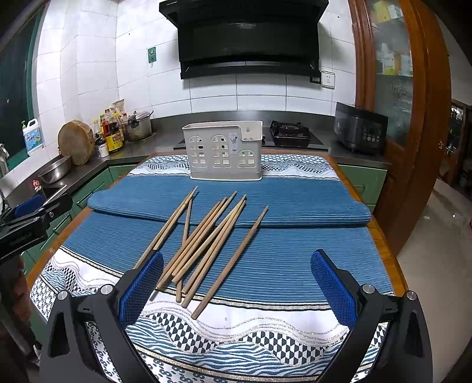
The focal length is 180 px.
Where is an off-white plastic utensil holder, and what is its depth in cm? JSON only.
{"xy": [226, 150], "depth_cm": 42.2}
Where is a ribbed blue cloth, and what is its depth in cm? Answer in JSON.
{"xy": [295, 259], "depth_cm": 26.0}
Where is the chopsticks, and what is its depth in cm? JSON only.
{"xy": [206, 244], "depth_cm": 28.1}
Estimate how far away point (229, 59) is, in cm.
89.0
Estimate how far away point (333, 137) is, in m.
0.959
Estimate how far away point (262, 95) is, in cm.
105.6
